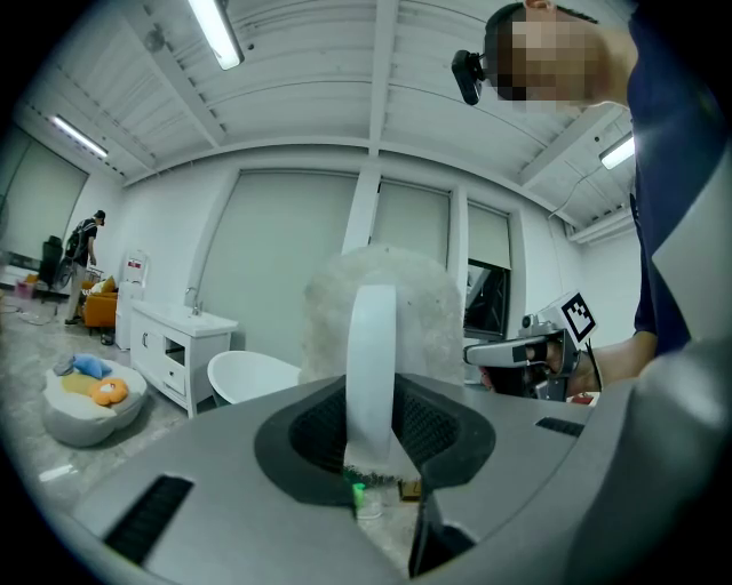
I need to know: is the spot at column 280, row 206 nearer the camera than the tub is? True or false?
False.
How distant is the spot at column 456, row 199 from the spot at column 310, row 195?
About 1.53 m.
